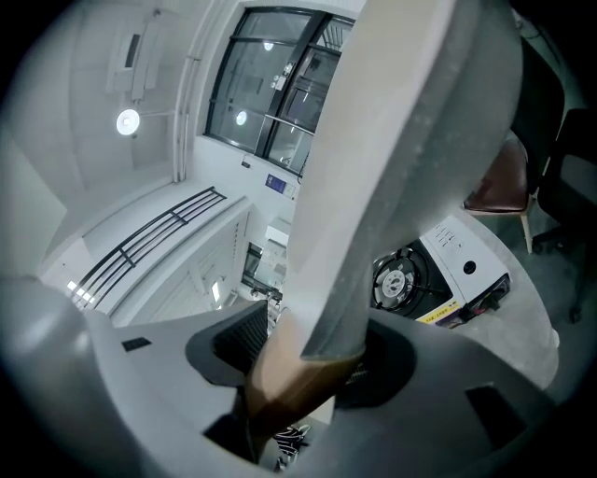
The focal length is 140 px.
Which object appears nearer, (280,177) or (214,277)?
(280,177)

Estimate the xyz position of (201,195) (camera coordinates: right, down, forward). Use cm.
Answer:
(-235.6, -94.6, 298.2)

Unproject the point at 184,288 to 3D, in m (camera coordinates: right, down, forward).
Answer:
(-2.357, 1.096, 2.337)

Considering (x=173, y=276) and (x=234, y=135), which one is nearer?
(x=173, y=276)

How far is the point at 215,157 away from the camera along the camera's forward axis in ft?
9.104

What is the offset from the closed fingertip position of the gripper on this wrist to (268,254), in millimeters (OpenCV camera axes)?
(-770, 443, 3377)

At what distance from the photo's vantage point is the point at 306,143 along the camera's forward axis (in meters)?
2.427

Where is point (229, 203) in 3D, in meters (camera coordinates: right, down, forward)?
(-1.510, -0.659, 2.834)

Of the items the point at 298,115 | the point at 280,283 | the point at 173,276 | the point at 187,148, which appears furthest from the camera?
the point at 280,283

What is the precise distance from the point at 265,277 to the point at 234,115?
4.848 m

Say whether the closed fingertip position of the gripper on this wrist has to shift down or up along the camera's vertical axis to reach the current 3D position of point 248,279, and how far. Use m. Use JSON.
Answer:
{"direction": "down", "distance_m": 1.724}

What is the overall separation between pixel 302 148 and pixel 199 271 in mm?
3118

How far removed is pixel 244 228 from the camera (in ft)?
12.376

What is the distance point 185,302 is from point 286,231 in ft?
9.388

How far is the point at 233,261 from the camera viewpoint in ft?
15.083

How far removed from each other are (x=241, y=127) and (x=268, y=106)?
2.543 ft

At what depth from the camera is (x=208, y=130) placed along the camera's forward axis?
2722 mm

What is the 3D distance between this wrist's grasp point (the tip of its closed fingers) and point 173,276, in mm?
2397

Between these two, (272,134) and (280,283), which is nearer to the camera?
(272,134)

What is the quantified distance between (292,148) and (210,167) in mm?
2088

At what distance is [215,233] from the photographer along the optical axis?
2.320 meters

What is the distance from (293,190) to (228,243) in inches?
89.51

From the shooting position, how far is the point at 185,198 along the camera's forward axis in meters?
2.754

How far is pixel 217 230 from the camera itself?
2.357 metres

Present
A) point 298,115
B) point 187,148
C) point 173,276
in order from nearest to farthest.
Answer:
point 173,276 < point 298,115 < point 187,148

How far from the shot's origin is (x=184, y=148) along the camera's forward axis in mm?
2582
